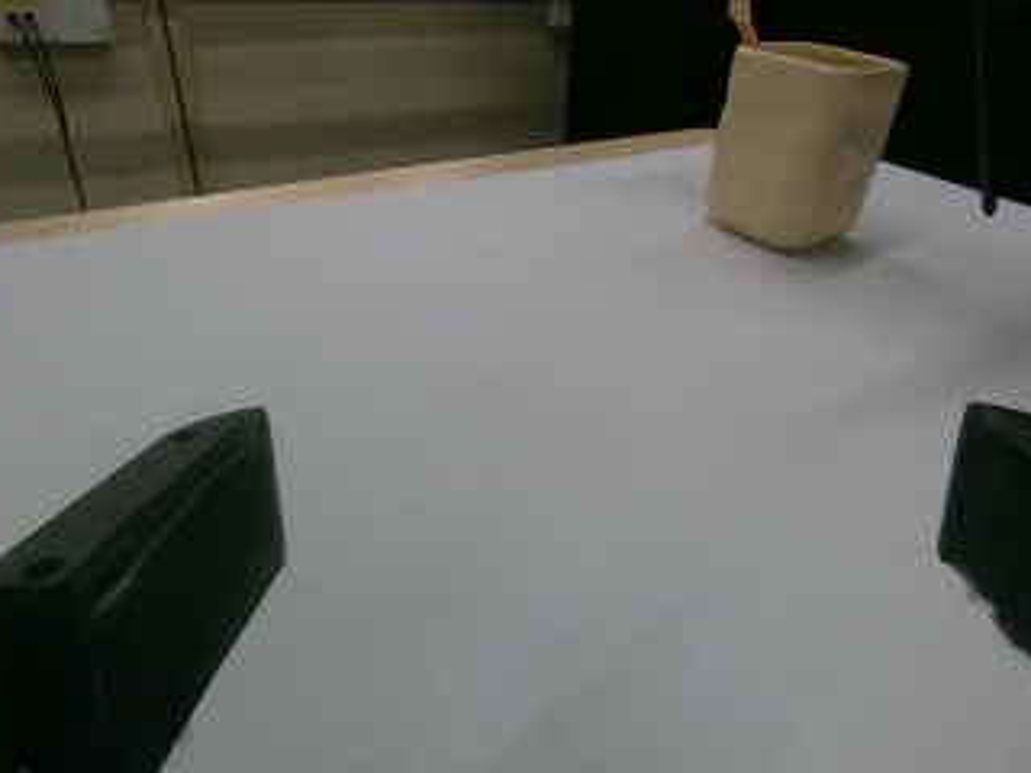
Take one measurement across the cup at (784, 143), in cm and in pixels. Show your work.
Physical span ≈ 9.6 cm
Endpoints: (721, 129), (875, 164)
Span in pixels = √((875 − 721)² + (164 − 129)²) = 158 px
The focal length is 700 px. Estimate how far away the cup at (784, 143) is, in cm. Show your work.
Distance = focal length × physical span ÷ span in pixels = 700 × 9.6 ÷ 158 = 42.5 cm
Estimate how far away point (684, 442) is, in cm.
27.5
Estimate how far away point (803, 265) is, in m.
0.430
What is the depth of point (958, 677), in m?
0.196
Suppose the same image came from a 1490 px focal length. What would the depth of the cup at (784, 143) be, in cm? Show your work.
Distance = focal length × physical span ÷ span in pixels = 1490 × 9.6 ÷ 158 = 90.5 cm
